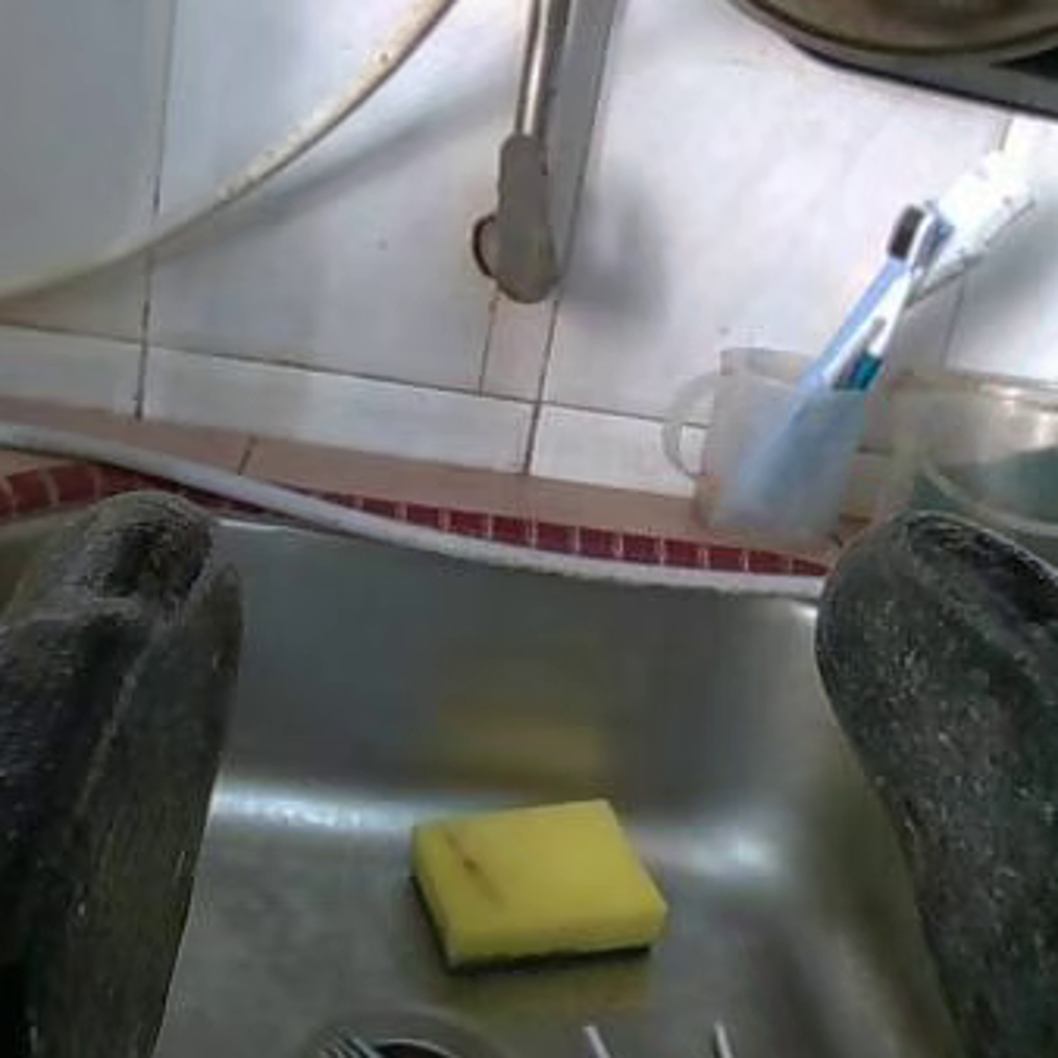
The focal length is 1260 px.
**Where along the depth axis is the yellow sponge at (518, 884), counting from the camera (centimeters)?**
It's about 52.9 cm away.

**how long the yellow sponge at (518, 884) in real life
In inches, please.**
I make the yellow sponge at (518, 884) about 3.9 in.

